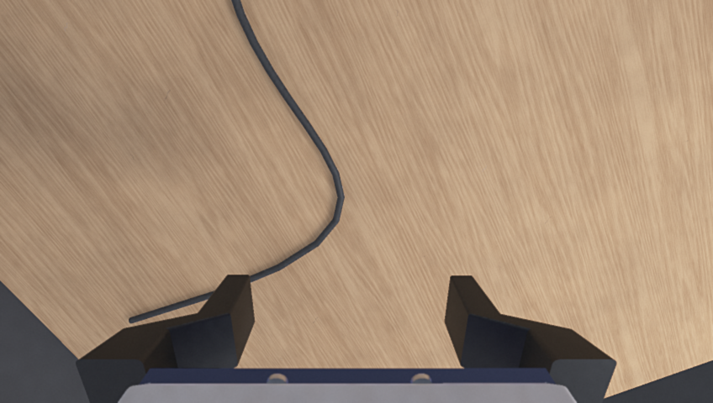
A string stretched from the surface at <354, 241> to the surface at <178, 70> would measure 6.4 inches.
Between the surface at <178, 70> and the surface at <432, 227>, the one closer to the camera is the surface at <178, 70>.
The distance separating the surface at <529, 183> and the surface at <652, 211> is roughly 3.9 inches.
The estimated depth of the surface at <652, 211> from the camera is 9.9 inches.
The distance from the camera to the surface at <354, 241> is 10.1 inches.
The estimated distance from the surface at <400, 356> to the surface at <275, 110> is 8.9 inches.
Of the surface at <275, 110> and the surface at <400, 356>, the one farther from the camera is the surface at <400, 356>.
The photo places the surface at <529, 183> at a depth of 9.6 inches.
